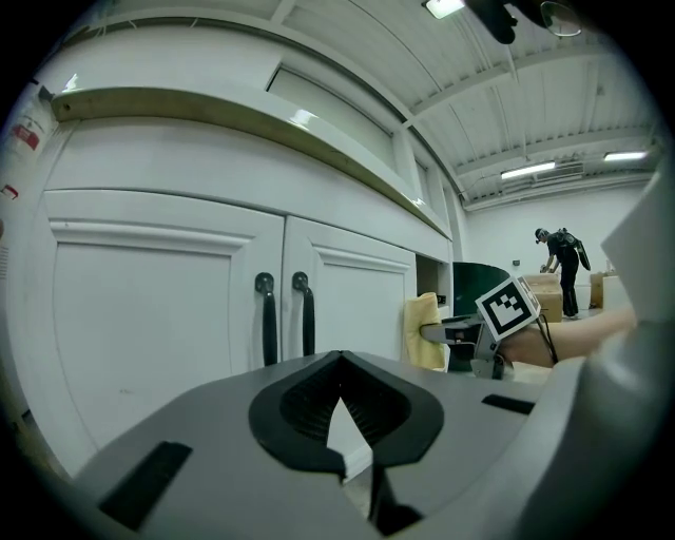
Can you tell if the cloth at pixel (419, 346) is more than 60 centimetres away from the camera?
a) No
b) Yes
a
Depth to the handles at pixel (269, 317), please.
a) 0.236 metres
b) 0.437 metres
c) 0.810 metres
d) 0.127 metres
d
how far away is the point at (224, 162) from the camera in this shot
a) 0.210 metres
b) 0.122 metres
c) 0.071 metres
b
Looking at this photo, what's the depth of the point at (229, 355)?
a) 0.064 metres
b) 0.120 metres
b
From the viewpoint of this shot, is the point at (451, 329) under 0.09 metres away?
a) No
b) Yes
a
